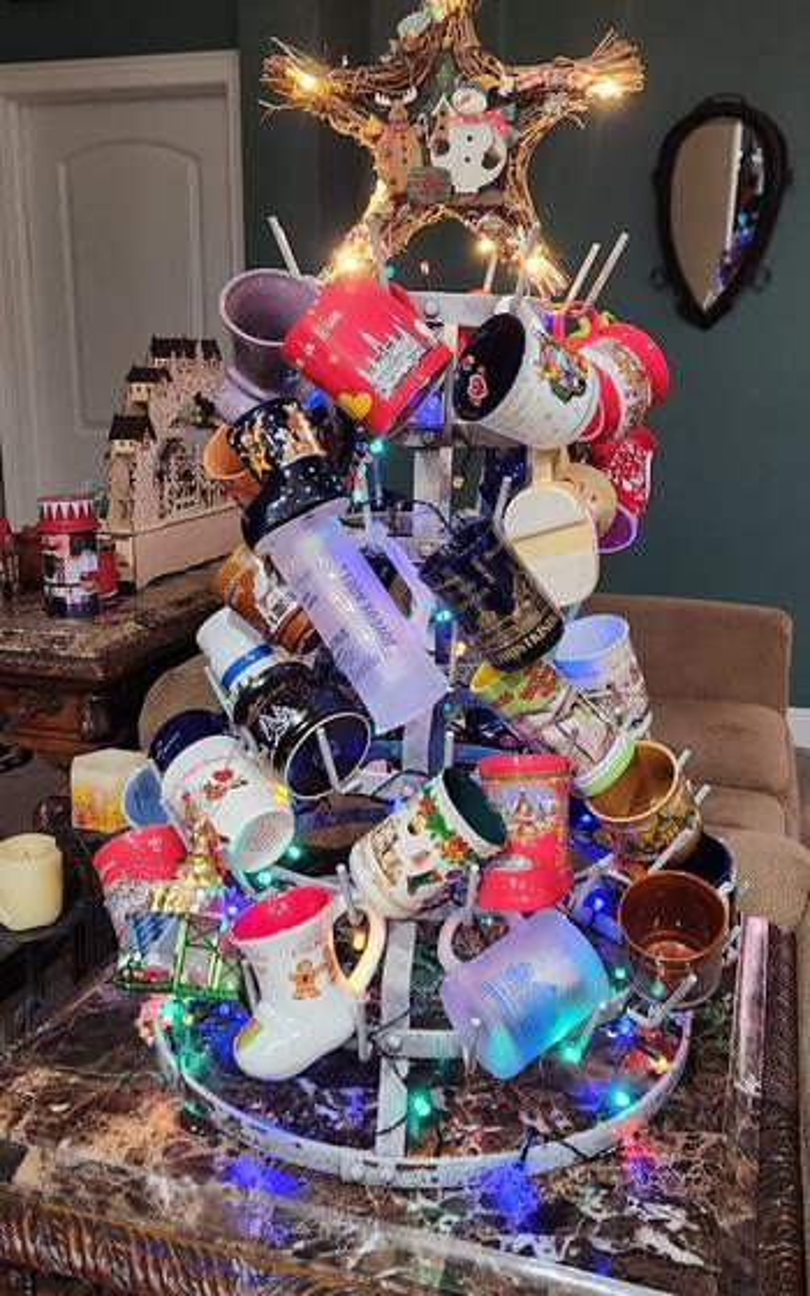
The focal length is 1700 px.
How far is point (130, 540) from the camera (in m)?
2.070
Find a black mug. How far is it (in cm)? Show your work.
Pixel: (494, 595)
Edges: (450, 540), (540, 656)
Apparent size = √((540 − 450)² + (656 − 540)²) = 147 px
Physical size ≈ 9.5 cm
Distance from the camera = focal length × physical size ÷ apparent size = 1700 × 9.5 ÷ 147 = 109.9 cm
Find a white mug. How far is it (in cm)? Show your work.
Pixel: (297, 982)
Edges: (281, 1079), (315, 887)
Apparent size = √((315 − 281)² + (1079 − 887)²) = 195 px
Physical size ≈ 12.8 cm
Distance from the camera = focal length × physical size ÷ apparent size = 1700 × 12.8 ÷ 195 = 111.6 cm
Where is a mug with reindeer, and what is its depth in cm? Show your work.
Pixel: (426, 845)
Edges: (362, 896), (484, 797)
Apparent size = √((484 − 362)² + (896 − 797)²) = 157 px
Physical size ≈ 10.3 cm
Distance from the camera = focal length × physical size ÷ apparent size = 1700 × 10.3 ÷ 157 = 111.5 cm
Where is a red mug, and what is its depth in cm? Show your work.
Pixel: (366, 350)
Edges: (311, 306), (424, 396)
Apparent size = √((424 − 311)² + (396 − 306)²) = 144 px
Physical size ≈ 9.4 cm
Distance from the camera = focal length × physical size ÷ apparent size = 1700 × 9.4 ÷ 144 = 111.0 cm
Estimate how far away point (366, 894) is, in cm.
113.6
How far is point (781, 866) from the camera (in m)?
1.650
